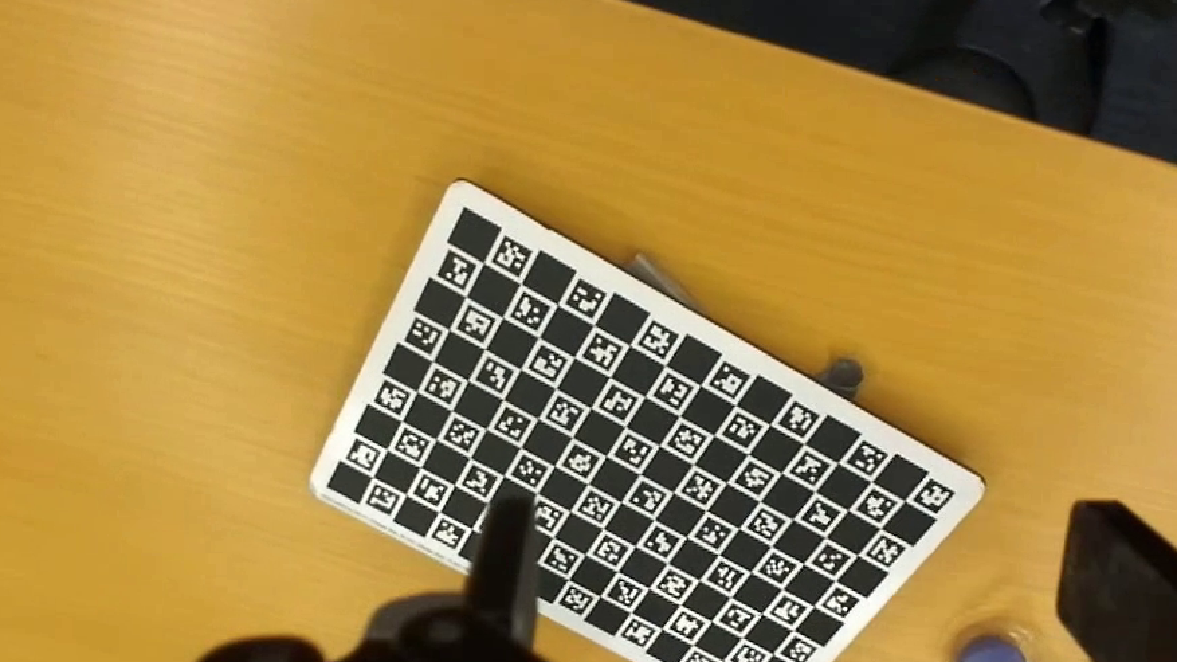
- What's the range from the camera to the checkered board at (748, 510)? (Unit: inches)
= 20.3
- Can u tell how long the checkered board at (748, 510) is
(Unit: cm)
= 30.2
